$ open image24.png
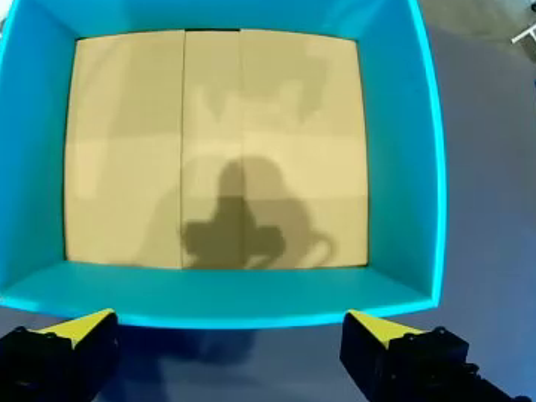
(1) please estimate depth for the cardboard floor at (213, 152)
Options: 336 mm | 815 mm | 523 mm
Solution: 336 mm
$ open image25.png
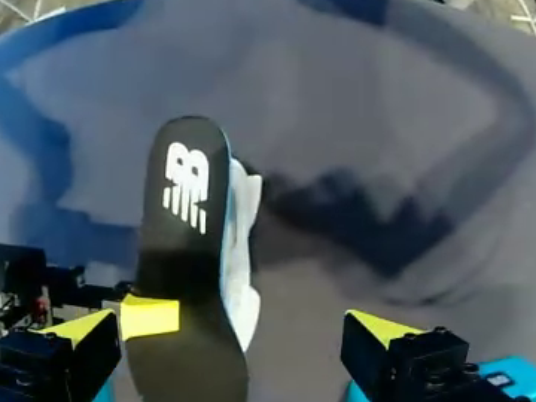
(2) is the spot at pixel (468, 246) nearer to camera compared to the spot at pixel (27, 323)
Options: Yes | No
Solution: No
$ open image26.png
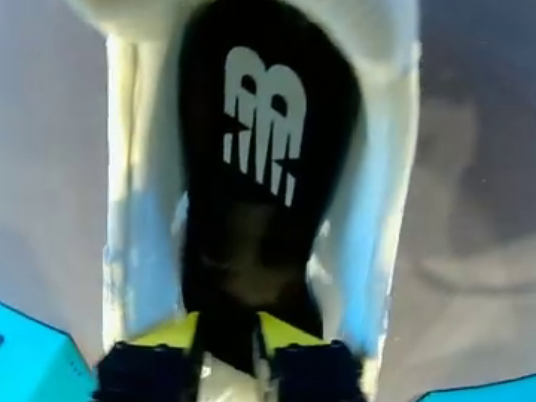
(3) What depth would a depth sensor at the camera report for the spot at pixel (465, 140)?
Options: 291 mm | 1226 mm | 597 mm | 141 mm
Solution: 141 mm
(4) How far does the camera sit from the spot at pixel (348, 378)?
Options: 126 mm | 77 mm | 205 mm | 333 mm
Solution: 77 mm
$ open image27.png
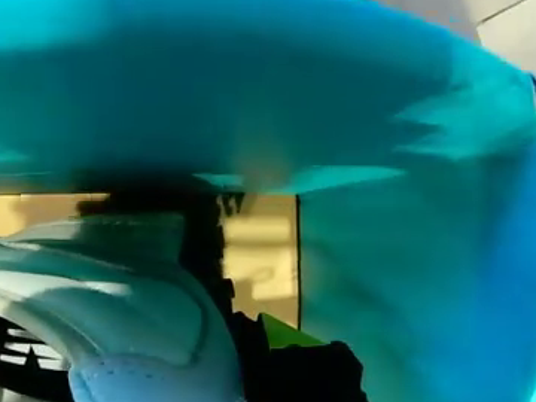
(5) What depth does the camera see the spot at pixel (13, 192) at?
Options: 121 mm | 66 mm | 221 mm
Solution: 121 mm
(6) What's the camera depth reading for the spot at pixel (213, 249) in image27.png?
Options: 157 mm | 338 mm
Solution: 157 mm
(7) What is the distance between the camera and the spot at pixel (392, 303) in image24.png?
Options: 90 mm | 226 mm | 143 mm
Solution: 226 mm
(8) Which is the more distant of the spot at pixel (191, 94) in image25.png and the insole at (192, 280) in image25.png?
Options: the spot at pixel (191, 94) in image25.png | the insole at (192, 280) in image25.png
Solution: the spot at pixel (191, 94) in image25.png
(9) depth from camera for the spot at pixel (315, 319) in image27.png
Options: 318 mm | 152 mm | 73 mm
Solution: 152 mm
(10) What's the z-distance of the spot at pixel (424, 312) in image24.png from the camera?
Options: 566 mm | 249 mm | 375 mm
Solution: 375 mm
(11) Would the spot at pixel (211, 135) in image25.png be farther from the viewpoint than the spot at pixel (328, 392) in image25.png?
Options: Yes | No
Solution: No
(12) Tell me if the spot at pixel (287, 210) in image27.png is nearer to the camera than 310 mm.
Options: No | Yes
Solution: Yes
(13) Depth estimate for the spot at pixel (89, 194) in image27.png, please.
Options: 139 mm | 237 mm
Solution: 139 mm
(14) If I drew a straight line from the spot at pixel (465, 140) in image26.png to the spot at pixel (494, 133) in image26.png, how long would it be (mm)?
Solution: 21 mm
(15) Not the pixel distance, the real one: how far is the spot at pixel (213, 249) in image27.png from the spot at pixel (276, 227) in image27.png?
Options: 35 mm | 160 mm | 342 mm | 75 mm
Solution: 35 mm
